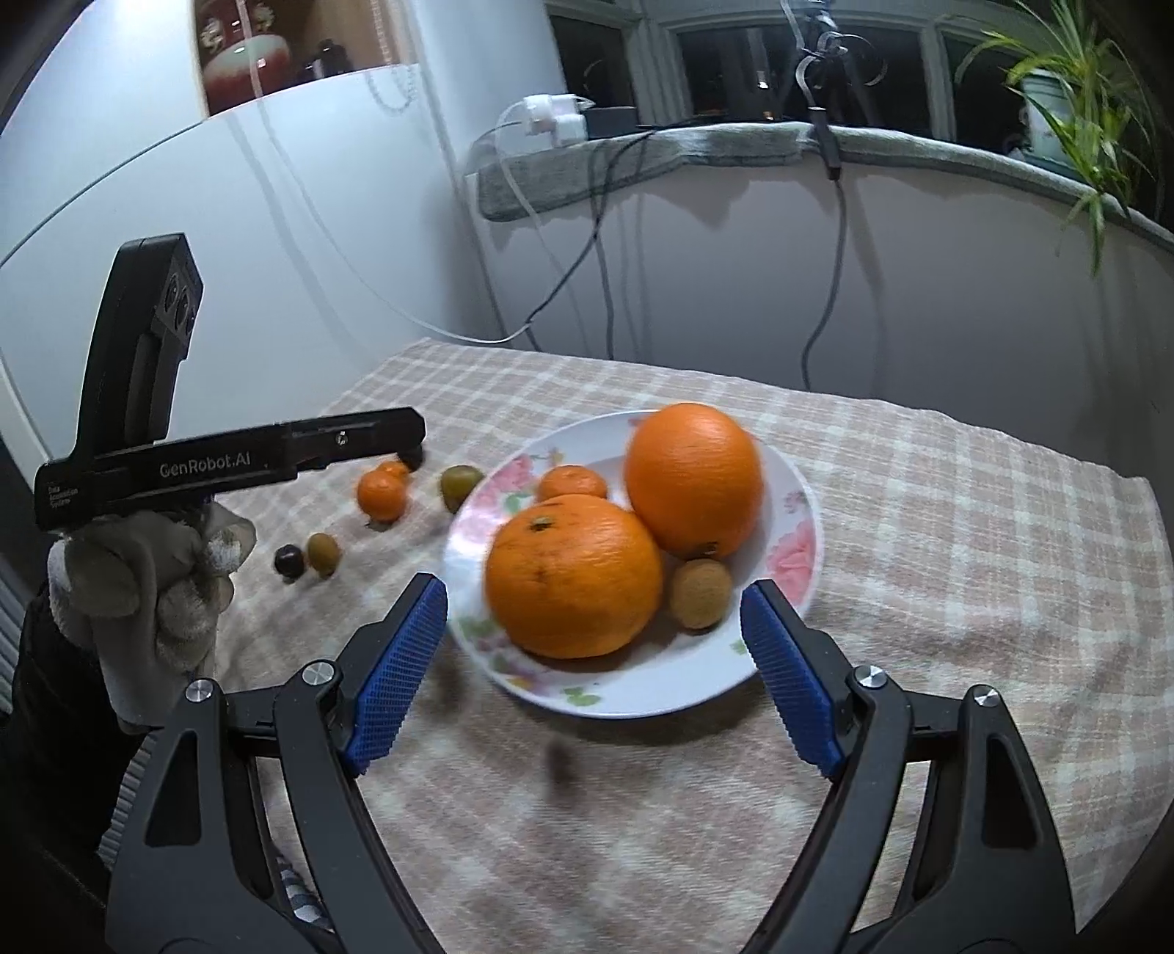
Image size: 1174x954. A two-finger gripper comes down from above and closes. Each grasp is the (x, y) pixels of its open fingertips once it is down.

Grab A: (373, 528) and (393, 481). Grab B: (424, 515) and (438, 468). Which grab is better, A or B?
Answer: A

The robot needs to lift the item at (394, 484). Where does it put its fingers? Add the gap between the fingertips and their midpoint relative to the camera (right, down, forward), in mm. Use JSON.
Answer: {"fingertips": [[364, 531], [402, 476]], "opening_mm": 55, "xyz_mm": [-146, 28, 295]}

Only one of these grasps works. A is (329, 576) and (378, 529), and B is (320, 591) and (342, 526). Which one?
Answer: B

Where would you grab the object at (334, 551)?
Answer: [[303, 580], [350, 536]]

